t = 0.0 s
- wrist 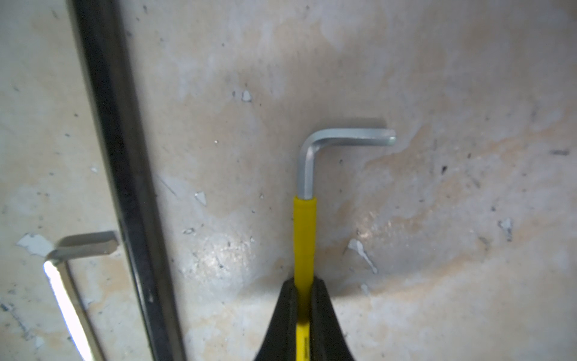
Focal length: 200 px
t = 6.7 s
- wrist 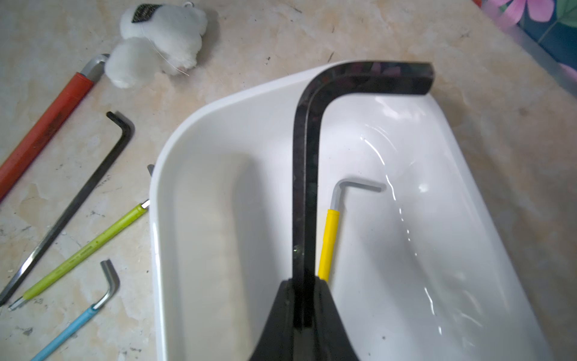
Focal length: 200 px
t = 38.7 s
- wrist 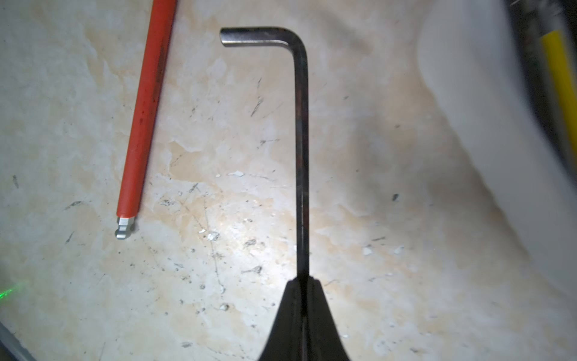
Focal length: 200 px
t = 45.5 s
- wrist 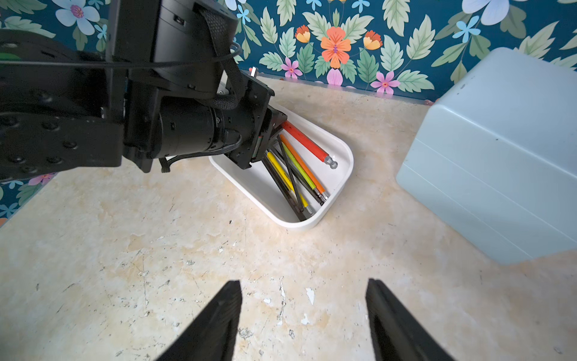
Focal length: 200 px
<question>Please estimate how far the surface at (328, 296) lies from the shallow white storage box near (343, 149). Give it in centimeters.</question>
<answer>20.6 cm</answer>
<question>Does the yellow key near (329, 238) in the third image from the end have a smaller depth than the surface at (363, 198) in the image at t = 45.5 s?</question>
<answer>Yes</answer>
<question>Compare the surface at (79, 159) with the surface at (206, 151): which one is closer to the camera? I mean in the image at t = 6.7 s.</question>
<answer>The surface at (206, 151)</answer>
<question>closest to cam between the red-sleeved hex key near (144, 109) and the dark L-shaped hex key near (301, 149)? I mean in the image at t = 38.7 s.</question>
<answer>The dark L-shaped hex key</answer>
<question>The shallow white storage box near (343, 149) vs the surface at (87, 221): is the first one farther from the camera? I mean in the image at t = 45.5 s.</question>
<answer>No</answer>
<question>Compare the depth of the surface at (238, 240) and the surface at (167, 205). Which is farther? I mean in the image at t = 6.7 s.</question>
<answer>The surface at (238, 240)</answer>
